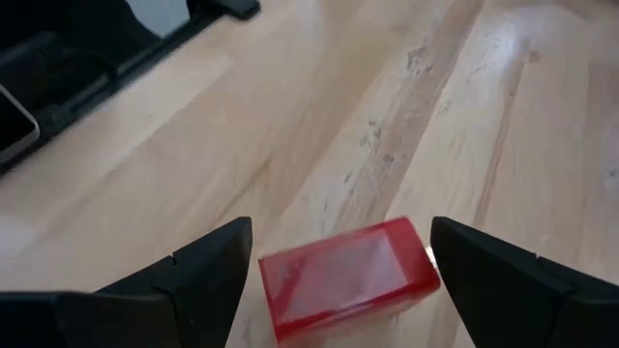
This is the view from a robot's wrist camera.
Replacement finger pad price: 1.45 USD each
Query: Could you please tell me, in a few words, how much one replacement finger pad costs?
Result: 1.45 USD
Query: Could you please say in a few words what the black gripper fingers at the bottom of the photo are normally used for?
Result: Grasping and holding things
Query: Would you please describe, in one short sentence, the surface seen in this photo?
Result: It is a light brown wooden surface with visible grain.
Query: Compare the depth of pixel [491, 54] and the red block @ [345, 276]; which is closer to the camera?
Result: red block @ [345, 276]
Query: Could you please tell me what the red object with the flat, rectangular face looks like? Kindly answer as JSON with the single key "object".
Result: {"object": "block"}
